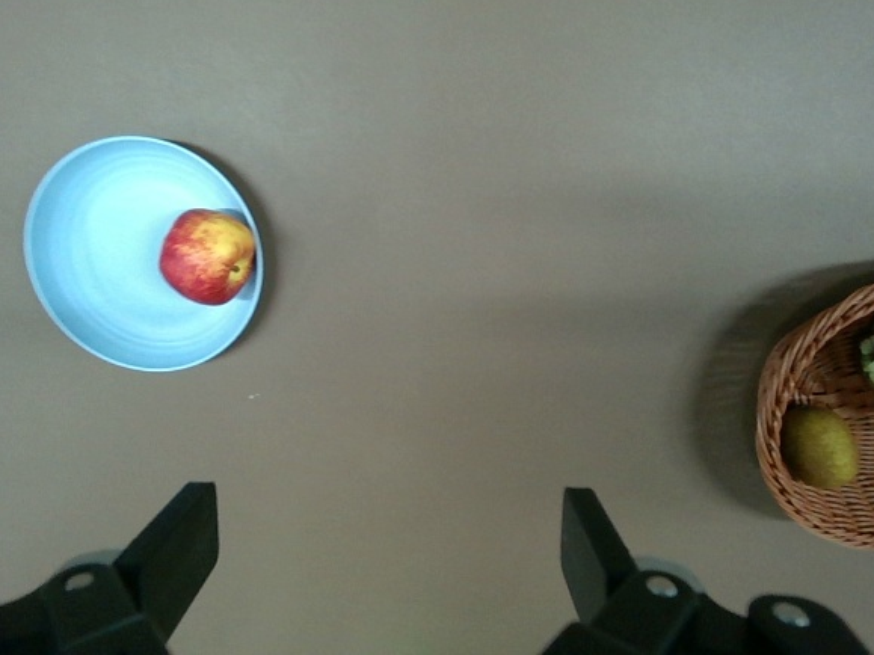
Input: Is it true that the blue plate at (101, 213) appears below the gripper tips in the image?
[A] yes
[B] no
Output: [B]
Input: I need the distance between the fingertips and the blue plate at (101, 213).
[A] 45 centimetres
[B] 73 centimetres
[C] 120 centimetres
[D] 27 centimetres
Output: [A]
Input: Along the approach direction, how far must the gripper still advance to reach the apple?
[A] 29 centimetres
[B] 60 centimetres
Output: [A]
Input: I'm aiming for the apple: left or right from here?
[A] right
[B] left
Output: [B]
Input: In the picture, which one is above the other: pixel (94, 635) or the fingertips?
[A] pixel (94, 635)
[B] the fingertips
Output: [B]
